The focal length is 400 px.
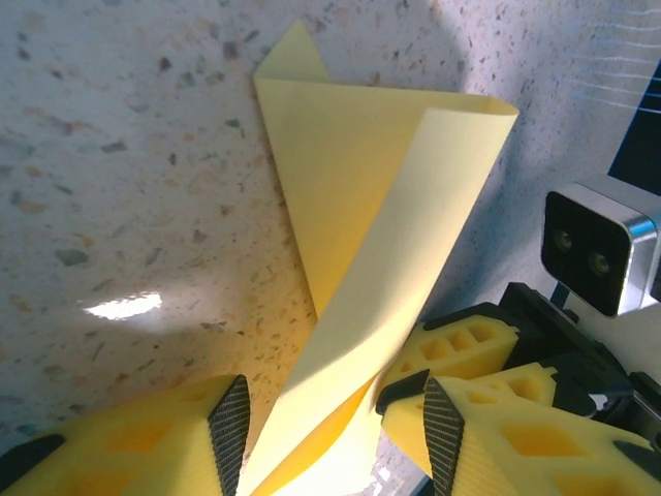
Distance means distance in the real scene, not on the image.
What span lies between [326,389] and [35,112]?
9.2 cm

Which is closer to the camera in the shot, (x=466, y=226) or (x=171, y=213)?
(x=171, y=213)

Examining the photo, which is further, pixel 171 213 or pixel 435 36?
pixel 435 36

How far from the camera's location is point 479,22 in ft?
0.395

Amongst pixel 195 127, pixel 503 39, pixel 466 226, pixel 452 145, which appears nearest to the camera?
pixel 195 127

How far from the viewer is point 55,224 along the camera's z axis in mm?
56

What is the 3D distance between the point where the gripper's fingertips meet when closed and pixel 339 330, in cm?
1.5

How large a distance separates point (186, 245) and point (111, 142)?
2.3cm

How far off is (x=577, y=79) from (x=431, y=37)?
0.168m

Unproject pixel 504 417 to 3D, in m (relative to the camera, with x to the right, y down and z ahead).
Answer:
(0.030, 0.030, 0.069)

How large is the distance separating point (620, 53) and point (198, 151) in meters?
0.329

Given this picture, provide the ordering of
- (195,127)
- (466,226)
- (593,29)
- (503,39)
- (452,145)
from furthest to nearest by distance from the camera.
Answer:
1. (593,29)
2. (466,226)
3. (503,39)
4. (452,145)
5. (195,127)

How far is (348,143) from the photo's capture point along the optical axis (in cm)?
8.5

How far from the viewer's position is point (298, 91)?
77 millimetres

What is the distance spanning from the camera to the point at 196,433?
65mm

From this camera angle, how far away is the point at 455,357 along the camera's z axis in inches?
6.49

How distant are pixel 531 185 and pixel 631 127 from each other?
43.3cm

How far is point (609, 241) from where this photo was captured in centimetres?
13.8

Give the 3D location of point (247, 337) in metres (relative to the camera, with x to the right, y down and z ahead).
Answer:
(-0.020, 0.022, 0.098)

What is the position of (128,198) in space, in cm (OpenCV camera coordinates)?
(-3.2, -0.8, 6.3)

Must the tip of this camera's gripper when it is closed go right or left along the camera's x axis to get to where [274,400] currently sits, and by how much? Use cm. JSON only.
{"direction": "left", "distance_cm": 1.8}

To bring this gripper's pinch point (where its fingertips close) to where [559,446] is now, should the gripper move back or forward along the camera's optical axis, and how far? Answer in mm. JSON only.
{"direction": "back", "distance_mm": 28}

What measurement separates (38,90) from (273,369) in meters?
0.084

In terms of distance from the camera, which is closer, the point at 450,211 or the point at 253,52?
the point at 253,52

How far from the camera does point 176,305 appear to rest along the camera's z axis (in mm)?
78

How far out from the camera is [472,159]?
0.097 meters

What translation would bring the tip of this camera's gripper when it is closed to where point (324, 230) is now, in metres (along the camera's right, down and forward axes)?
(-0.003, -0.038, 0.001)
